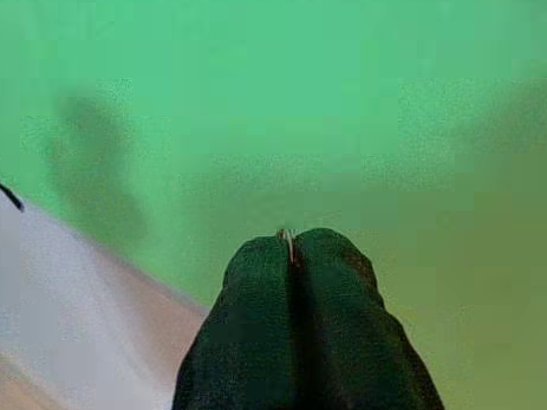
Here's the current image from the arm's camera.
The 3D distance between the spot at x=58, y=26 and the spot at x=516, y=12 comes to 232 mm.
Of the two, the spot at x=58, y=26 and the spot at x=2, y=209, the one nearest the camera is the spot at x=58, y=26.
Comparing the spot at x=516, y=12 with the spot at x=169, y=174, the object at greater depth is the spot at x=169, y=174.
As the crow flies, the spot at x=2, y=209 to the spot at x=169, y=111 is 305 mm.
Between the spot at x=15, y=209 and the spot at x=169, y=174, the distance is 249 mm.
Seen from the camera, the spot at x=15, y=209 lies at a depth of 444 mm.
